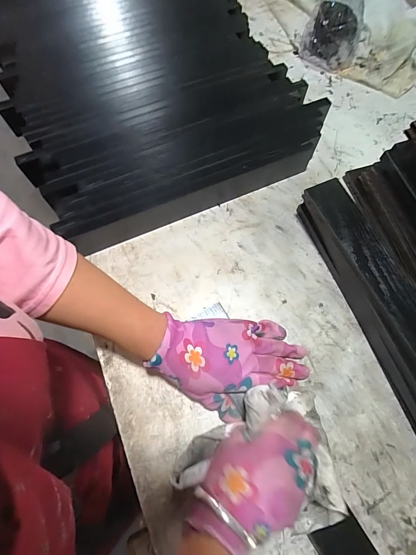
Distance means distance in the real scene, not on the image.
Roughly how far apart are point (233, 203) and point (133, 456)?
0.360 meters

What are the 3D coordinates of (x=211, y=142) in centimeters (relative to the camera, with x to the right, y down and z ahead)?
(0.6, -19.3, 43.8)

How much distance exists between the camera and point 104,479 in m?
0.291

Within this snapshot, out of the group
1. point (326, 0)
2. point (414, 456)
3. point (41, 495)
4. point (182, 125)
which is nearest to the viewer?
point (41, 495)

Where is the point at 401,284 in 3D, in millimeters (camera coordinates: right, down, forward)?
(227, 8, 350)

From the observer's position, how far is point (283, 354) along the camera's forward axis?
1.187ft

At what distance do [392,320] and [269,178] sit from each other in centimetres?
25.8

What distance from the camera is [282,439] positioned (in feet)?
0.897

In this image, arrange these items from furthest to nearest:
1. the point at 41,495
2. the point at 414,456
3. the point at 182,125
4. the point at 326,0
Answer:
the point at 326,0 > the point at 182,125 > the point at 414,456 > the point at 41,495

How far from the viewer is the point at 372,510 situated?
325 millimetres

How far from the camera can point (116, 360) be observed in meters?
0.379

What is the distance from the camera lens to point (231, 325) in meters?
0.362

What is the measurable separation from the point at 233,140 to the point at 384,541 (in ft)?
1.705

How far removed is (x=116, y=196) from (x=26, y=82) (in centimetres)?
27.7

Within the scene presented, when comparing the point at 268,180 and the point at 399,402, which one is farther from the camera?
the point at 268,180

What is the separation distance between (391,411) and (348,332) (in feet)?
0.335

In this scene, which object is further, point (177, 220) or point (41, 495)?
point (177, 220)

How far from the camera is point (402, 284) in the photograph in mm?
350

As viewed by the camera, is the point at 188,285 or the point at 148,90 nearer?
the point at 188,285

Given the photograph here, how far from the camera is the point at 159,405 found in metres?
0.361

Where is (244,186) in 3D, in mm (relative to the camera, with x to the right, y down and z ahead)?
(53, -133, 445)

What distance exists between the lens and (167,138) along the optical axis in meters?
0.451

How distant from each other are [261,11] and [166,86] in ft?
1.084
